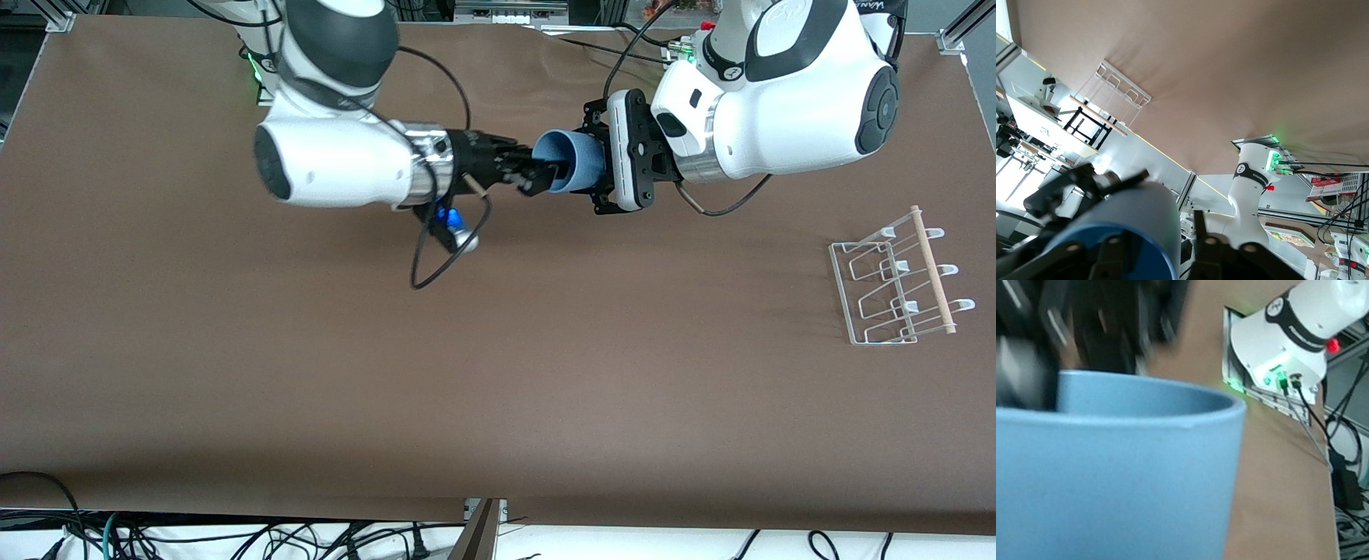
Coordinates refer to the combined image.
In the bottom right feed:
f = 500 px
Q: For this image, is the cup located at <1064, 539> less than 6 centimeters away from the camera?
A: no
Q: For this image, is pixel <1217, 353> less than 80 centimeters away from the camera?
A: no
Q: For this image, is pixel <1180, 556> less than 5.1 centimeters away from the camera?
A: no
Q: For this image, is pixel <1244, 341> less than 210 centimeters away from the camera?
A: yes
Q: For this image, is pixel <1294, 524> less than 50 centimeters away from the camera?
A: no
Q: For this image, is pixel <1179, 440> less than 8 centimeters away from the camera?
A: no
